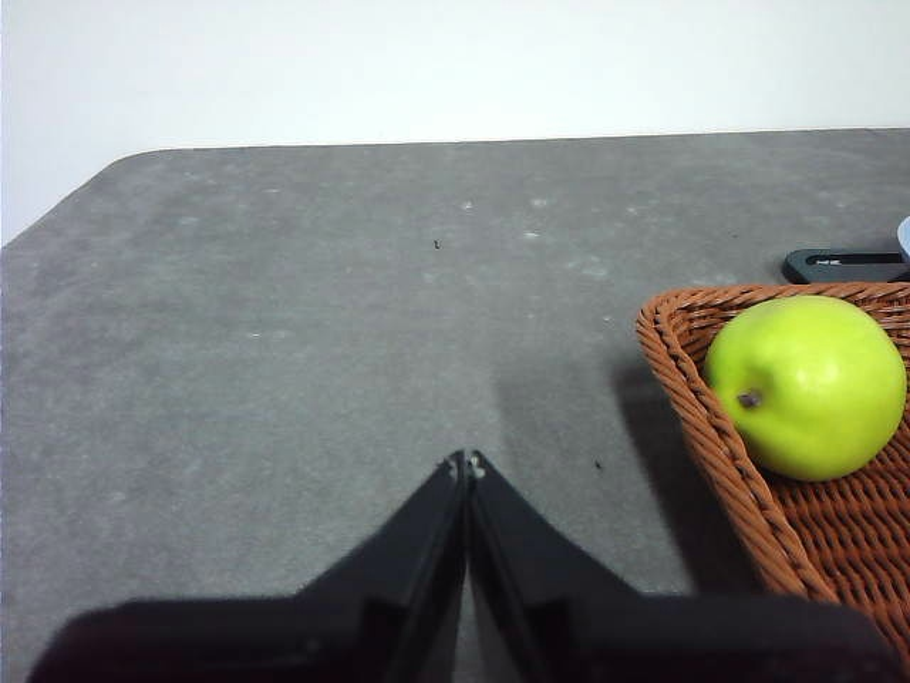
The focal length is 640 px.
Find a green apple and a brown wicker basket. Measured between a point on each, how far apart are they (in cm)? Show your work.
Green apple: at (806, 376), depth: about 23.0 cm
Brown wicker basket: at (832, 539), depth: about 24.4 cm
Offset in the image plane: about 6.5 cm
Depth offset = 24.4 - 23.0 = 1.4 cm
Total distance = sqrt(offset in the image plane^2 + depth offset^2) = sqrt(6.5^2 + 1.4^2) = 6.6 cm
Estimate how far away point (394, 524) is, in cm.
9.8
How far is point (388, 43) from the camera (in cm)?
68.6
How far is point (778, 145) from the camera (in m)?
0.710
